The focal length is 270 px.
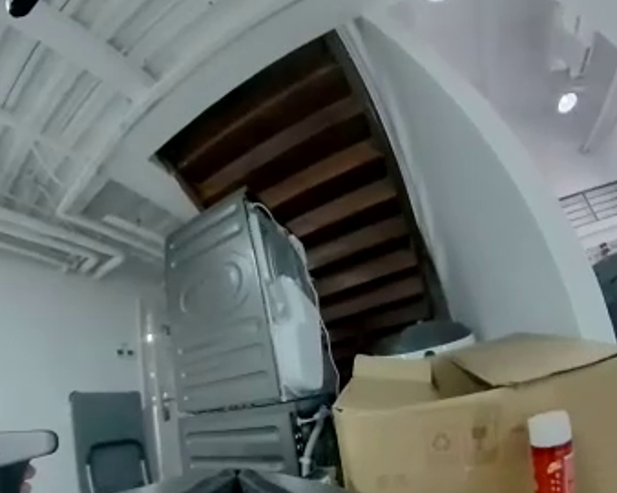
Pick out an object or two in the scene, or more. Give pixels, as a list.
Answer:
- red bottle (552, 490)

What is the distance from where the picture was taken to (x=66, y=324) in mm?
1611

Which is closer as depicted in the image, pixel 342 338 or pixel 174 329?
pixel 174 329

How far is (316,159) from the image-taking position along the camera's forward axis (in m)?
1.831

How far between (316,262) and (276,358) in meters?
1.313

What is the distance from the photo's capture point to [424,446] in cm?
36.0

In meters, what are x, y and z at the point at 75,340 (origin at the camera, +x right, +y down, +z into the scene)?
(-1.839, 0.647, 1.614)

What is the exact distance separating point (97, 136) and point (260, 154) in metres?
1.043

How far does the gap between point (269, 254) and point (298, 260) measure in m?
0.305

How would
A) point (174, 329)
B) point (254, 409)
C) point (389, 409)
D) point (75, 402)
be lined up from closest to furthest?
point (389, 409), point (254, 409), point (174, 329), point (75, 402)

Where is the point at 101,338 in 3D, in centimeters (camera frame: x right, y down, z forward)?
(-175.7, 70.1, 183.6)

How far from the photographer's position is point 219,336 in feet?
2.951

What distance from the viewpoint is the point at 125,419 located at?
152.5cm

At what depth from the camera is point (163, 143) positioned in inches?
58.98

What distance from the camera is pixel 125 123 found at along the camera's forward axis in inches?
50.90

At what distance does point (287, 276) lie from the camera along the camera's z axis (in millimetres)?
1117

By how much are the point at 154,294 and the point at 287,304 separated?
7.350ft

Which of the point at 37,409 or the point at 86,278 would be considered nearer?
the point at 37,409
